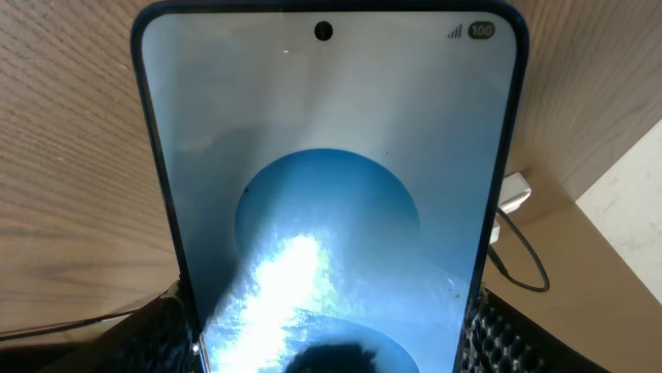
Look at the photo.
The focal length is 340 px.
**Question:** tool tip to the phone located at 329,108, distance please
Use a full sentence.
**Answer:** From the end effector fingertips to the phone located at 329,108 it is 0.056 meters.

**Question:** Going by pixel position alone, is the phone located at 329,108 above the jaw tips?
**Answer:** Yes.

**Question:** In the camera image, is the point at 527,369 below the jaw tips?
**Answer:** Yes.

